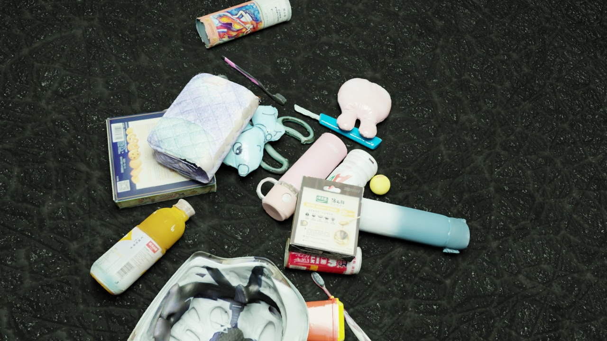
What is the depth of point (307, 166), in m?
0.809
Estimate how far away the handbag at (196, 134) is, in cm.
80.4
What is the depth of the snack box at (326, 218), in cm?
75.6
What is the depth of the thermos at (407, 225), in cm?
82.8
